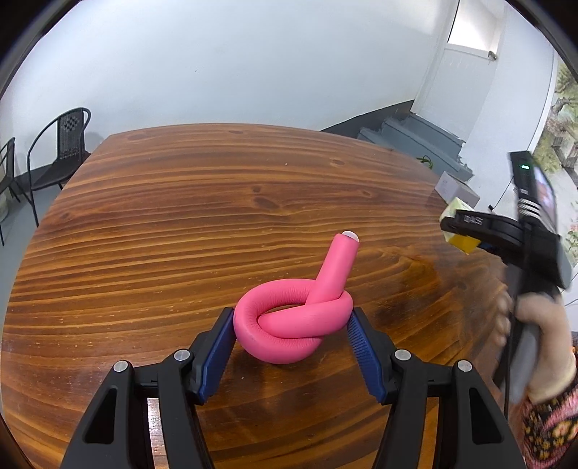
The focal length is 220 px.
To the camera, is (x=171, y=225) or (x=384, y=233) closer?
(x=171, y=225)

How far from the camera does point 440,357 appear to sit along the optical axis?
15.5 centimetres

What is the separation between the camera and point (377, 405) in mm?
121

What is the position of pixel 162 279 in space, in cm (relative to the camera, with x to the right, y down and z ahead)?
(-10.2, 2.0, 15.3)

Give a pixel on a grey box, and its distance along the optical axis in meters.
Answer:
(453,187), 0.412 meters

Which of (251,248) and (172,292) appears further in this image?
(251,248)

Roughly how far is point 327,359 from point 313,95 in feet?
5.903

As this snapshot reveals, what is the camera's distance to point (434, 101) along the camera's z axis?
4.340 ft

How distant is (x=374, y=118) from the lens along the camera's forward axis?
1635 mm

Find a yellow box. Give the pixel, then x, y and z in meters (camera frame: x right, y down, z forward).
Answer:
(464, 243), at (0.224, -0.014, 0.225)

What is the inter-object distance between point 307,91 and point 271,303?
1.765 meters

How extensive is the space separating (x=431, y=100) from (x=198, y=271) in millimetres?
2257

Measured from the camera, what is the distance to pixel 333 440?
10.1cm

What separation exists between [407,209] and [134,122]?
1.811m

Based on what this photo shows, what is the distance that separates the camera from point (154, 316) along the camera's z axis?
13.2cm

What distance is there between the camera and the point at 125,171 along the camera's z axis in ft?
0.795

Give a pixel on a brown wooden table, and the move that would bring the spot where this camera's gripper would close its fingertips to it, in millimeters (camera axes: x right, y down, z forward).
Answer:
[181, 223], offset (-109, -64, 69)

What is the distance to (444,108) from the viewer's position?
1.247m

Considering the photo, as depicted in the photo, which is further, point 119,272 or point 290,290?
point 119,272

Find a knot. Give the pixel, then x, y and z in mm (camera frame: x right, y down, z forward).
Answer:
(294, 325), at (1, 33, 99)

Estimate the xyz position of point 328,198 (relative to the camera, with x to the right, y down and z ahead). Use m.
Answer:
(0.048, -0.073, 0.288)
